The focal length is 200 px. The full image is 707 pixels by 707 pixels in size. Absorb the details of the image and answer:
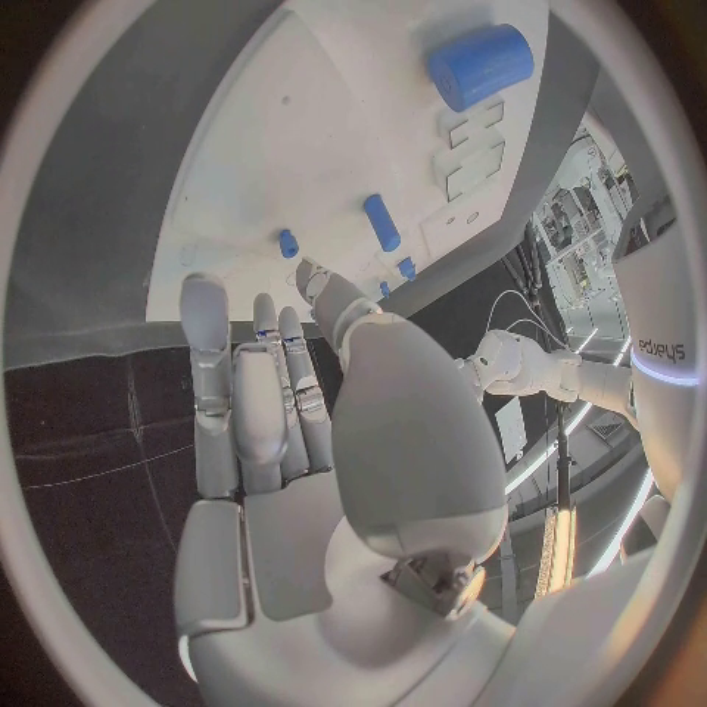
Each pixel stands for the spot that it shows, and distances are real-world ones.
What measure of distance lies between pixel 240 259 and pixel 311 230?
6.6 cm

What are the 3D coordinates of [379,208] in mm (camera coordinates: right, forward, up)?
(26, 137, 91)

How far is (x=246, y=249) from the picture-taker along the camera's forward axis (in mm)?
144

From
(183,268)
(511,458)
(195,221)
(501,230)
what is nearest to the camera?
(195,221)

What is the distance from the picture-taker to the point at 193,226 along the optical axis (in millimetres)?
98

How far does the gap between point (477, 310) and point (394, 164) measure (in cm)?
75.9

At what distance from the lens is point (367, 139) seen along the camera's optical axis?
0.340 ft

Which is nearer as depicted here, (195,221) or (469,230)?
(195,221)

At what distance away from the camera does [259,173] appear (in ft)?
0.31

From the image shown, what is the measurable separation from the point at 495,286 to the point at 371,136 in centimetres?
81.1

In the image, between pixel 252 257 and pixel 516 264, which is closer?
pixel 252 257

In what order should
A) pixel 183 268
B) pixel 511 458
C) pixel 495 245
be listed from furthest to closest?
pixel 511 458 → pixel 495 245 → pixel 183 268

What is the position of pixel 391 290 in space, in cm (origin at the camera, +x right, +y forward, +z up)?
(9.2, 38.7, 10.2)

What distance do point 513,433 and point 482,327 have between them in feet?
2.23

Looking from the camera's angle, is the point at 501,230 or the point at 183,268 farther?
the point at 501,230

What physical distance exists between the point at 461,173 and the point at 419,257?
166 mm

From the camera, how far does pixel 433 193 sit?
0.567 ft

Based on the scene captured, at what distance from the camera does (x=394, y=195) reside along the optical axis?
16.1 cm

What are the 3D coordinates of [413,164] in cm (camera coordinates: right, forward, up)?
(5.7, 13.4, 13.0)

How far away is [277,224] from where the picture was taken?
0.14 metres

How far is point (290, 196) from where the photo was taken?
122 millimetres

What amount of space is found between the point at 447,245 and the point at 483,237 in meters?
0.14

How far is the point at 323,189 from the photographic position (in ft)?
0.42
